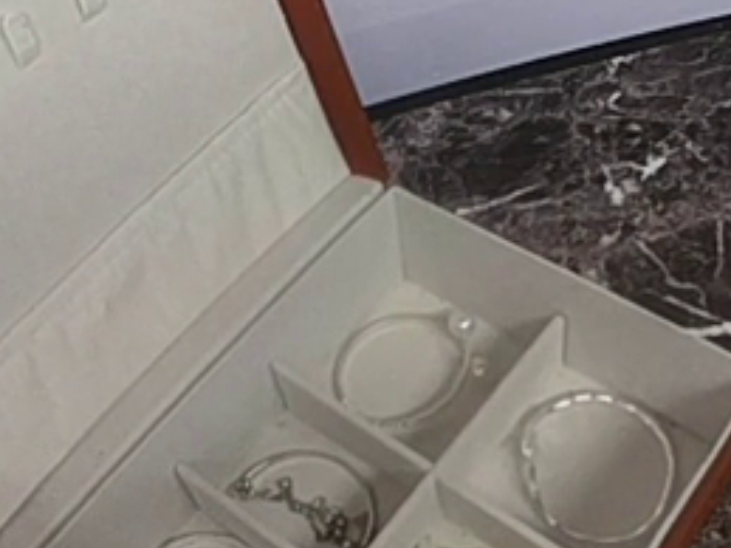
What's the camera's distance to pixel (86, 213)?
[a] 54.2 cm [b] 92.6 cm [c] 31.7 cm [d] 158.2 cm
c
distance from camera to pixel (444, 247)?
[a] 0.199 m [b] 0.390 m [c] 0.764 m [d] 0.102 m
b
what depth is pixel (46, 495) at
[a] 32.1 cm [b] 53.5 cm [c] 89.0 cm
a
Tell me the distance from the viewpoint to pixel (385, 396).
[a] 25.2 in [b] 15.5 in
b
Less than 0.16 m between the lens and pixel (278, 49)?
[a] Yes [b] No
b
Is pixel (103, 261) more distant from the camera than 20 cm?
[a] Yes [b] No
a
